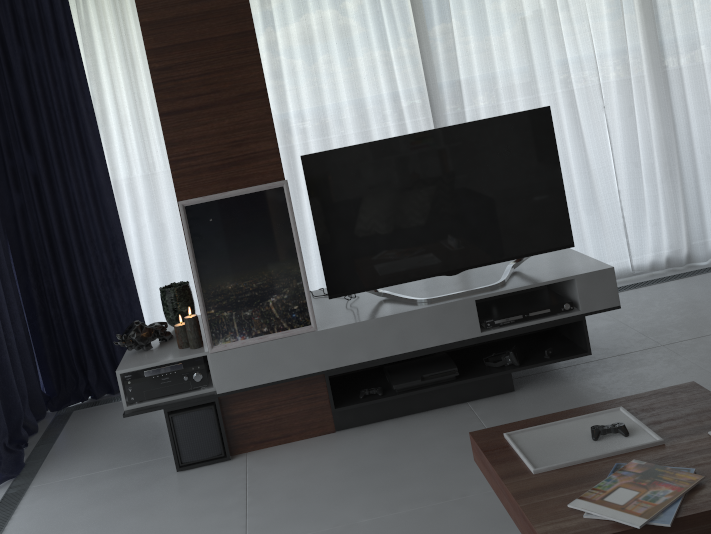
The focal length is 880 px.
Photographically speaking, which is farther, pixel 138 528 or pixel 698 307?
pixel 698 307

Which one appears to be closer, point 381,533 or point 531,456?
point 531,456

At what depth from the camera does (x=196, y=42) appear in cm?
384

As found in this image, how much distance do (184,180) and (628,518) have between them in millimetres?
2400

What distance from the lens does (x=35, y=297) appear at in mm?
5322

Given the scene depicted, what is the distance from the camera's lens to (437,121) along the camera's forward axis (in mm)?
5506

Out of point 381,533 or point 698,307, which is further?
point 698,307

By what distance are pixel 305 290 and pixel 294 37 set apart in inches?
80.2

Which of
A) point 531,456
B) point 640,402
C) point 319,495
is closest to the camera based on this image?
point 531,456

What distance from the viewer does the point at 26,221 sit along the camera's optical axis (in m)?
5.31

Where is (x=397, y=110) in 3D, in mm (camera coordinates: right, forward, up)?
(263, 5462, 977)

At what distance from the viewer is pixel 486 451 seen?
2894 millimetres

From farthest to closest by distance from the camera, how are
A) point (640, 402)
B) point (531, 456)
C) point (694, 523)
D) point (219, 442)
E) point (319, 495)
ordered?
point (219, 442) > point (319, 495) > point (640, 402) > point (531, 456) > point (694, 523)

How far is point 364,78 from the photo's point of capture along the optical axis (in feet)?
18.0

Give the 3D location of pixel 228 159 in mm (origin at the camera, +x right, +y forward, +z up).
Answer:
(-574, 3949, 485)

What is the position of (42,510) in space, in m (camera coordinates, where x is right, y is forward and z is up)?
(-1.38, 3.98, -1.06)

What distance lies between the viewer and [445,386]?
13.8 feet

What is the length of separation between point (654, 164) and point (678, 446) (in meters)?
3.41

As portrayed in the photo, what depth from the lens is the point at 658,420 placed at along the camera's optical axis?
9.45 feet

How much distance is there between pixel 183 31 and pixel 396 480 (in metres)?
2.11

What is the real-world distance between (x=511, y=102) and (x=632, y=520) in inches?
144

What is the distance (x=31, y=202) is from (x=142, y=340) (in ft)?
5.06

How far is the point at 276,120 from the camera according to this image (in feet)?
17.9
